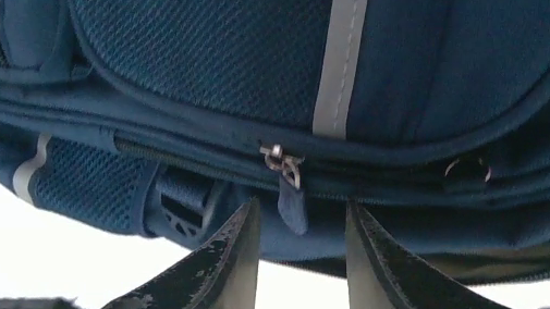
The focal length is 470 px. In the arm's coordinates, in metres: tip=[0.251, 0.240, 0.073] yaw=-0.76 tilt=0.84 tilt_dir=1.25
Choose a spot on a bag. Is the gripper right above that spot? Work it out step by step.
Bag: pixel (475, 64)
Going straight down, the gripper lands at: (308, 209)
Offset right in the image: about 0.049 m
Offset up in the image: about 0.046 m
Image right, in the arm's axes = (cos(yaw), sin(yaw)) = (cos(-0.76), sin(-0.76)) = (0.725, -0.689)
Image up, in the arm's axes = (-sin(yaw), cos(yaw)) = (0.689, 0.725)
Move = offset right * image right + offset up * image up = 0.049 * (0.725, -0.689) + 0.046 * (0.689, 0.725) = (0.067, 0.000) m
Target = tip + move = (0.251, 0.240) + (0.067, 0.000) = (0.318, 0.240) m
Length of the move = sqrt(0.067^2 + 0.000^2) = 0.067 m
Lined up (within 0.02 m)? 0.067 >= 0.02, so no
